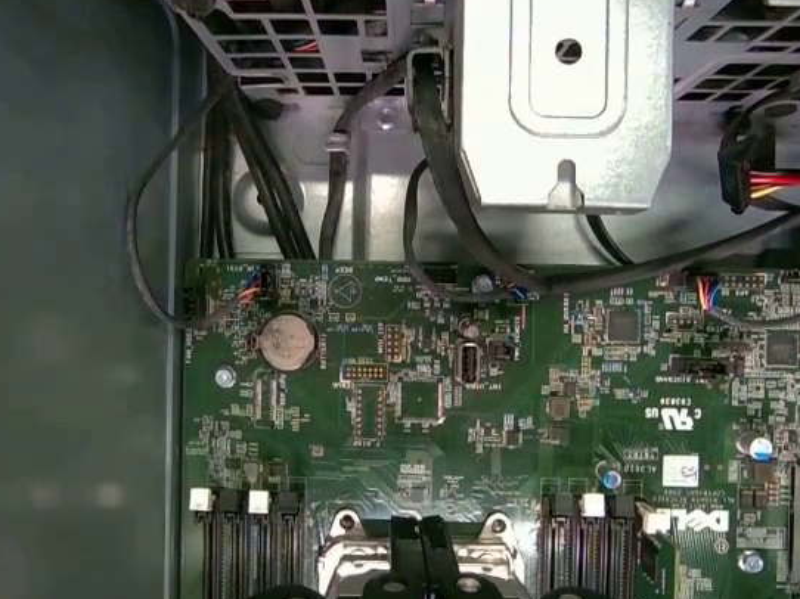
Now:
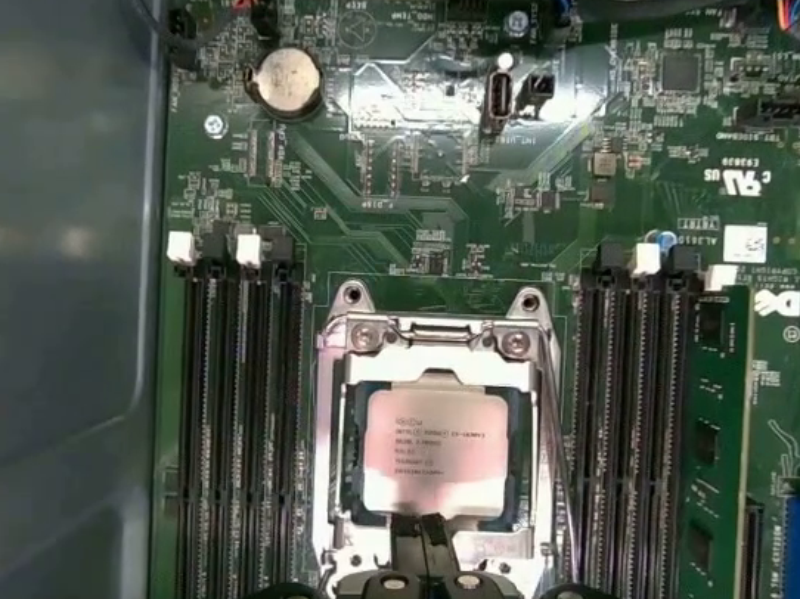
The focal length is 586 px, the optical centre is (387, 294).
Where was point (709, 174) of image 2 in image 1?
[649, 412]
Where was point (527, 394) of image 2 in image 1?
out of view
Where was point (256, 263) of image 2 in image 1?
[264, 511]
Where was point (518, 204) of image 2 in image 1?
[487, 441]
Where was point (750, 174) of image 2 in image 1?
[684, 412]
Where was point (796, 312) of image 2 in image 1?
[724, 527]
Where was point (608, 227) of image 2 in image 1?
[564, 459]
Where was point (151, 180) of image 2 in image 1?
[171, 429]
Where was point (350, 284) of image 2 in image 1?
[345, 512]
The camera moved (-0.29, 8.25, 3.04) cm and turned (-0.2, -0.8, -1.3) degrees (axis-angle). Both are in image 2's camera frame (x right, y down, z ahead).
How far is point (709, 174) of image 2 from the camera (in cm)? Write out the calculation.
Match in image 1: (649, 412)
Lens distortion: small
Corrected for the turn = (649, 412) rotated by (0.2, 0.8, 1.3) degrees = (656, 417)
Shift in y = 417 - 174 = 243 px
Pixels from centre = 417 - 294 = 123 px
Depth = (focal length * move down - pixels from centre * move ahead) / shift = (586 * 8.25 - 123 * 3.04) / 243 = (4834.5 - 373.92) / 243 = 4460.58 / 243 = 18.4 cm
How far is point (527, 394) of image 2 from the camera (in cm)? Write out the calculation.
Match in image 1: out of view, so can't triangulate
Depth by eye: about 18.2 cm
